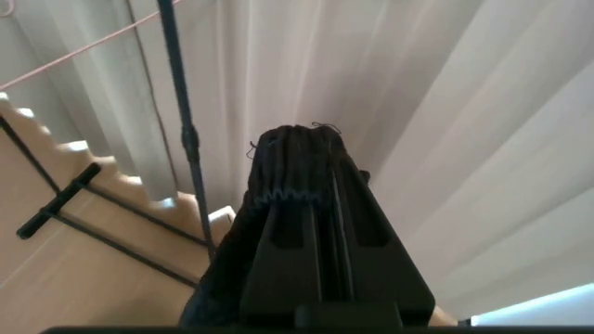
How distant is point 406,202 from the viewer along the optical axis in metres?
0.843

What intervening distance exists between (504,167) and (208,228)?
0.764 m

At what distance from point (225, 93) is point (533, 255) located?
957 mm

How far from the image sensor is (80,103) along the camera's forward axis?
1.161 metres

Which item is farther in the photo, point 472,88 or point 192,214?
point 192,214

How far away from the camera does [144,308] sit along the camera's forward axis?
3.654ft

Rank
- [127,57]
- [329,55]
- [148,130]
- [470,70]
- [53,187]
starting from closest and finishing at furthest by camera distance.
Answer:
[470,70] → [329,55] → [127,57] → [148,130] → [53,187]

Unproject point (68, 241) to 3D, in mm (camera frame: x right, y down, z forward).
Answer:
(-931, 299, 1210)

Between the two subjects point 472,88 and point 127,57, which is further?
point 127,57

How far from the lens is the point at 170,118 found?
3.329 feet

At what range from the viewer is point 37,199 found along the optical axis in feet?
4.252

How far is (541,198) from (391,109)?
1.264 feet

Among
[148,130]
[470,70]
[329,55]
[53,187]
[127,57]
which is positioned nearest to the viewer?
[470,70]

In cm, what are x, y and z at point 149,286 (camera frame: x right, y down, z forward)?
(-57.1, 45.9, 116.2)

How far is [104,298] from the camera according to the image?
1111 millimetres

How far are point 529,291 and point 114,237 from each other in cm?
152.1

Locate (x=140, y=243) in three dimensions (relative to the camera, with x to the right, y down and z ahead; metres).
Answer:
(-0.654, 0.315, 1.253)

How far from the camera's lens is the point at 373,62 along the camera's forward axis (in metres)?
0.589

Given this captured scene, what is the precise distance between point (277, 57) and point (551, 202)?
0.680 m

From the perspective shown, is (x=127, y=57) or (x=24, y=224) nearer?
(x=127, y=57)

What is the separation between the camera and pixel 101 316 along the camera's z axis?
1.075 metres

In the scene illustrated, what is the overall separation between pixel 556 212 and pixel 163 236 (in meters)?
1.323

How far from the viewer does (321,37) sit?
0.605 metres
